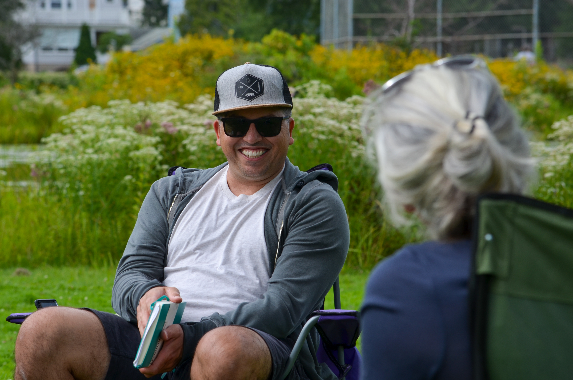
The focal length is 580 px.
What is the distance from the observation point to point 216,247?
8.34ft

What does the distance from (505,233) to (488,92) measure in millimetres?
320

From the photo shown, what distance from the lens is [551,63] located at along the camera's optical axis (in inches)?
685

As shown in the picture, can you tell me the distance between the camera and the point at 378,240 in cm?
545

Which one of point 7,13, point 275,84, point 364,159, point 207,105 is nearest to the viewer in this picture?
point 275,84

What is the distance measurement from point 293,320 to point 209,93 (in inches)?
332

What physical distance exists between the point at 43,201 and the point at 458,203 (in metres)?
5.45

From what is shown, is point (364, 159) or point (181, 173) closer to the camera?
point (181, 173)

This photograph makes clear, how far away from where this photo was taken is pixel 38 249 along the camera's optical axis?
5.64m

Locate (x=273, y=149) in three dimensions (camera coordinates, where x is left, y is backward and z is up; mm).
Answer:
(62, -2717, 189)

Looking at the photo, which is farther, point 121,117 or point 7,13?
point 7,13

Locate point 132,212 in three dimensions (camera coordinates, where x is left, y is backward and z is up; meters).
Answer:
(1.47, -5.50, -0.21)

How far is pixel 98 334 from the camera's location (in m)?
2.22

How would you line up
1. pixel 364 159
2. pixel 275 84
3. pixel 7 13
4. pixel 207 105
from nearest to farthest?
pixel 275 84
pixel 364 159
pixel 207 105
pixel 7 13

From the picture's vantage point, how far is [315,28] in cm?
3089

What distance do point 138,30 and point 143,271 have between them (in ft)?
203

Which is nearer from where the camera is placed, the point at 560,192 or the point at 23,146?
the point at 560,192

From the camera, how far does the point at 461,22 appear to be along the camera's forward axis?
17531 mm

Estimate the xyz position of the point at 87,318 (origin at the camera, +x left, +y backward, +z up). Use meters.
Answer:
(0.76, -2.22, -0.49)

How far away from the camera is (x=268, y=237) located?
2490 millimetres

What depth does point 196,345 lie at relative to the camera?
2195 mm

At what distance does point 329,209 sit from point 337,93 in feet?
23.1

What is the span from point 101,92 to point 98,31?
1928 inches
